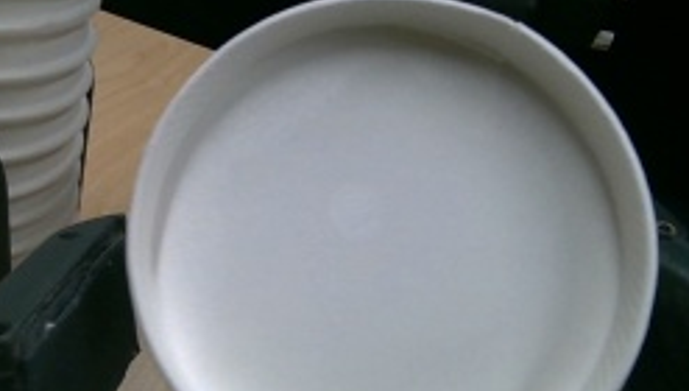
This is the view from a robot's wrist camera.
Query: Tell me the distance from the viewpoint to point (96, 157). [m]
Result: about 0.383 metres
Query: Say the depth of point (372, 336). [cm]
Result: about 8.0 centimetres
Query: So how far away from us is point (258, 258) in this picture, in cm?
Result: about 8.1 centimetres
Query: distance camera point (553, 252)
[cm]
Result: about 8.2 centimetres
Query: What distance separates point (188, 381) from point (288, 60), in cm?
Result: about 4.4 centimetres
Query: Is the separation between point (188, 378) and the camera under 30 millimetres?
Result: no
